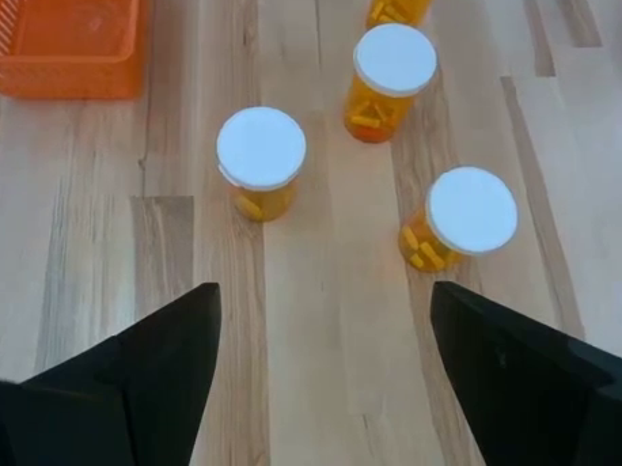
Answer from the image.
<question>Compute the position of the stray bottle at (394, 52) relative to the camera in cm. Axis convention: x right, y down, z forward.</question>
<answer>(5.7, -9.6, 24.4)</answer>
